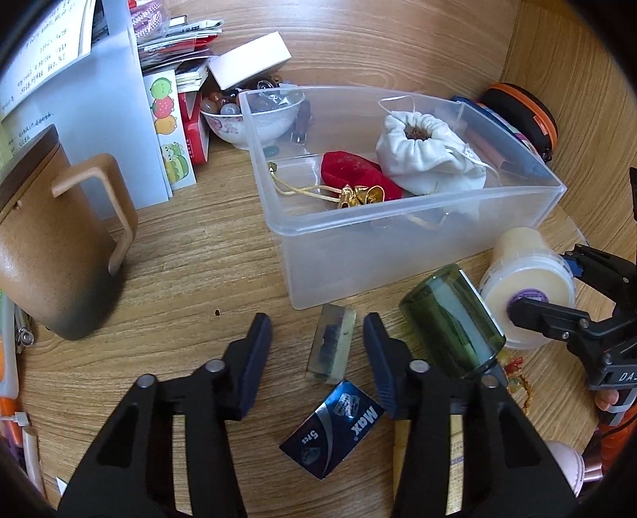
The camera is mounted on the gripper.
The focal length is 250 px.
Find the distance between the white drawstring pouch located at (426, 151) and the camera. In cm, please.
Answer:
about 14.9 cm
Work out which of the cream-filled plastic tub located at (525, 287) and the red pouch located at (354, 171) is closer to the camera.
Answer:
the cream-filled plastic tub
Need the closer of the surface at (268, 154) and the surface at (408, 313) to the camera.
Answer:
the surface at (408, 313)
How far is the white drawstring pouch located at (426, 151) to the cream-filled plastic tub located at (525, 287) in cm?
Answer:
about 11.1 cm
